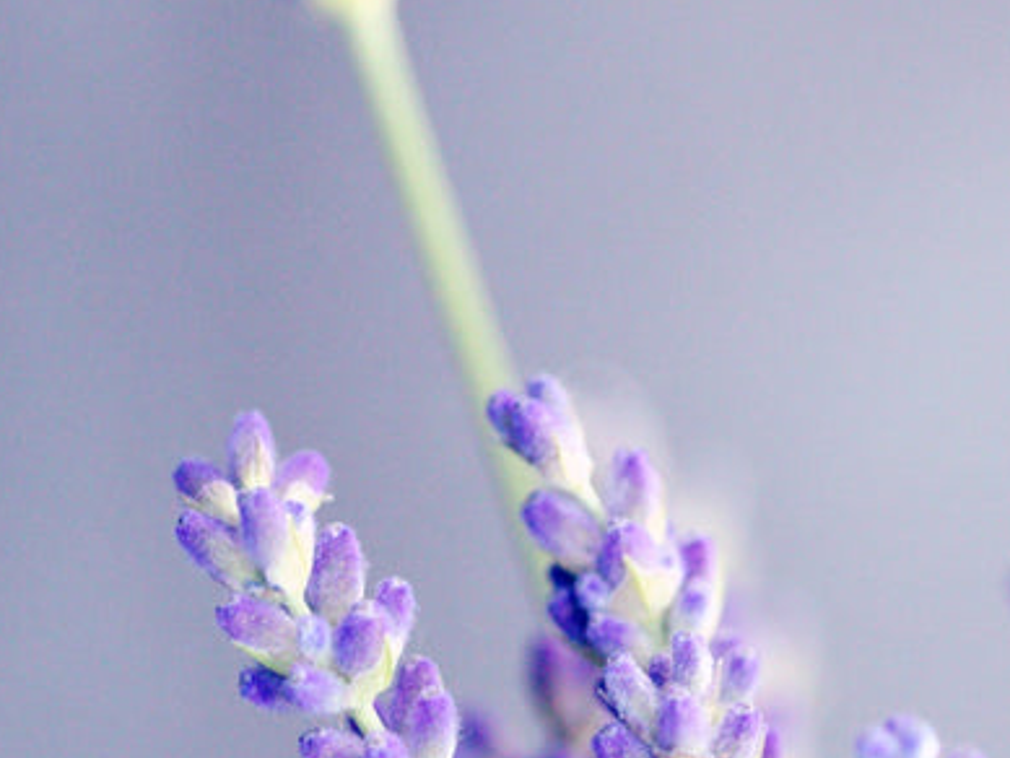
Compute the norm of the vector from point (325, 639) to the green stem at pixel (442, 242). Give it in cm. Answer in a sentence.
From point (325, 639) to the green stem at pixel (442, 242) it is 3.7 centimetres.
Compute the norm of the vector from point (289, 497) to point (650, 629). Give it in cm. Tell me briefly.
From point (289, 497) to point (650, 629) it is 2.8 centimetres.
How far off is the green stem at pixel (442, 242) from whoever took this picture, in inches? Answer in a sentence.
Relative to the camera, the green stem at pixel (442, 242) sits at a depth of 9.8 inches.
